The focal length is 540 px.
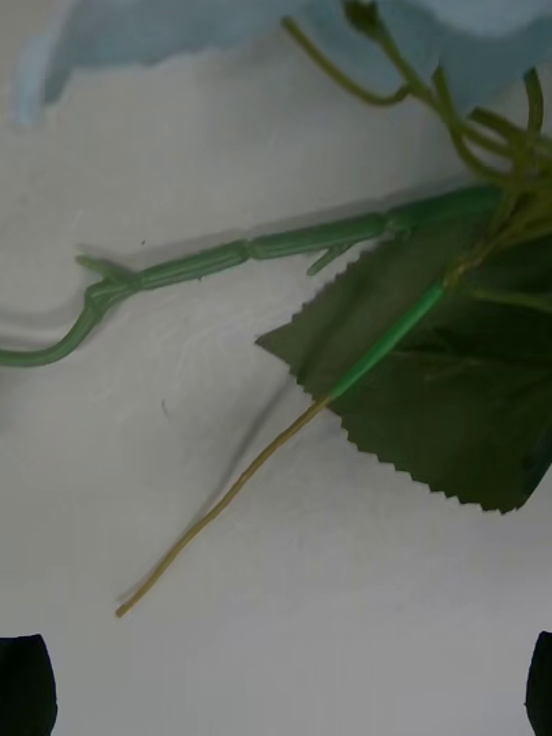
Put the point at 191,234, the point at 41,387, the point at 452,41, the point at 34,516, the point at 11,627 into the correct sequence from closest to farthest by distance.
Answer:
the point at 452,41 → the point at 191,234 → the point at 41,387 → the point at 34,516 → the point at 11,627

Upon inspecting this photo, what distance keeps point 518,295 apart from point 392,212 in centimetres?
4.0

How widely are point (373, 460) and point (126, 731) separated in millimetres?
262

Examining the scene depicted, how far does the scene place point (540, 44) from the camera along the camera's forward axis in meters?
0.108

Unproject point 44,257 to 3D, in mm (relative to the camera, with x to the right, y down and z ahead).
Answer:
(-58, -28, 135)

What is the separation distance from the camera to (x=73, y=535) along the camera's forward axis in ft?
0.660

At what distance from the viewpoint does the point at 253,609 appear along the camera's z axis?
9.34 inches

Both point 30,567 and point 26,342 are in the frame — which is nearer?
point 26,342

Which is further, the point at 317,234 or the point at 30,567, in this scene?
the point at 30,567

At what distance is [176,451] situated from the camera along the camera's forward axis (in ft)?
0.579

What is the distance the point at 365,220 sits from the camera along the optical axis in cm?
13.2

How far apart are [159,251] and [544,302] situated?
99mm

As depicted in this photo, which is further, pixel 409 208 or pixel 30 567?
pixel 30 567

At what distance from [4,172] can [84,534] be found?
13.3 cm

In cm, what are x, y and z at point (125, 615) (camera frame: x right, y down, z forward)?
(-6.8, 11.1, 23.6)

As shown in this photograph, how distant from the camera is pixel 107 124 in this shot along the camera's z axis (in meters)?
0.117

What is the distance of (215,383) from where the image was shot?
160 millimetres

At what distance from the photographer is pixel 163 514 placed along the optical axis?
0.195 m

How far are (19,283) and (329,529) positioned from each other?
0.137 metres

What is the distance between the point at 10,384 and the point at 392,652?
0.734 ft

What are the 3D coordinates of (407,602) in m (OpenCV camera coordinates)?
(0.060, 0.106, 0.238)

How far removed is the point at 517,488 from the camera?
13.6 cm

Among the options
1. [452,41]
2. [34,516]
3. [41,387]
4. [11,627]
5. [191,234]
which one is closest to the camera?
[452,41]
